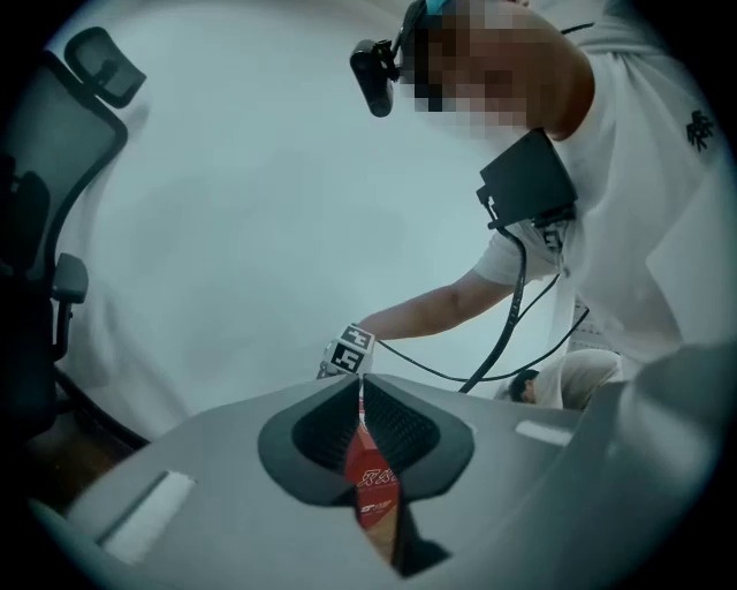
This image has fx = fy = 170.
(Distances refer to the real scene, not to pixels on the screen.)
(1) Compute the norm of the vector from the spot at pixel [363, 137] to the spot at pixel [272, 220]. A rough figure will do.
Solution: 41 cm
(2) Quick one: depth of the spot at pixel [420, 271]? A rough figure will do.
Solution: 57 cm
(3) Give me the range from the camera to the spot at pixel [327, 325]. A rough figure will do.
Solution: 44 cm
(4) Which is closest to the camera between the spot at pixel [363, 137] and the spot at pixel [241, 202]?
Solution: the spot at pixel [241, 202]
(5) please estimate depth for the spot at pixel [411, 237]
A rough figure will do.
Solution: 55 cm
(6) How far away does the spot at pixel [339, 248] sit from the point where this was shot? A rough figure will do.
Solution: 45 cm
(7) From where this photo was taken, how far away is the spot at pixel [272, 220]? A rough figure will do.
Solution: 37 cm
